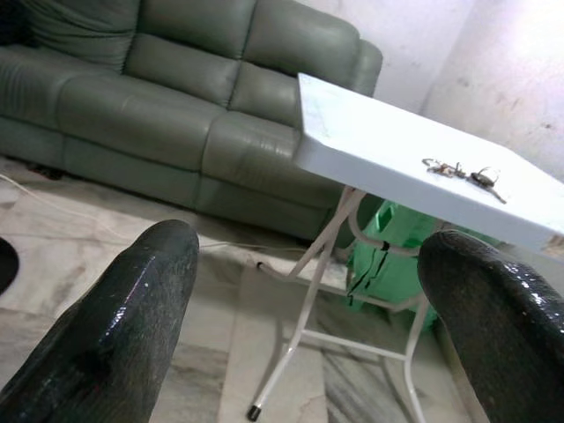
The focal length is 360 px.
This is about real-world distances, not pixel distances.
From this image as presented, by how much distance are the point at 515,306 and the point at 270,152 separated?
1232 millimetres

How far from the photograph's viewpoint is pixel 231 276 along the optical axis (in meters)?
1.206

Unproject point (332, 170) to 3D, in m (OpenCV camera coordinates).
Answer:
(0.057, -0.050, 0.446)

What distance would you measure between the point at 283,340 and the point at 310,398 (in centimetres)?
18.0

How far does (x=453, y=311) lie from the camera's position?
3.33 inches

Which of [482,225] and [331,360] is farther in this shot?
[331,360]

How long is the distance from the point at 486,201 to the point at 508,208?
0.035m

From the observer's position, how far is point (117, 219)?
125.8cm

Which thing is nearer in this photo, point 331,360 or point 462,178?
point 462,178

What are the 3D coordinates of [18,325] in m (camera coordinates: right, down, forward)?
(-0.628, 0.268, 0.829)

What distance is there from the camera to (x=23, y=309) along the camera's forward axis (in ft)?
2.826

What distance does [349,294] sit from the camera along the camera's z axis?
1151 mm

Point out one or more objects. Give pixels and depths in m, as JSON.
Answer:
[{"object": "keys", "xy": [462, 172], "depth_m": 0.558}]

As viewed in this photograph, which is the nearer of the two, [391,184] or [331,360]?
[391,184]

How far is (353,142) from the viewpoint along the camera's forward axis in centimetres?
50.5

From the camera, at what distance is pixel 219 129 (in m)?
1.240

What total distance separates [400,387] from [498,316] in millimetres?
1139

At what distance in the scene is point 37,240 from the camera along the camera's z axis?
105.9 centimetres
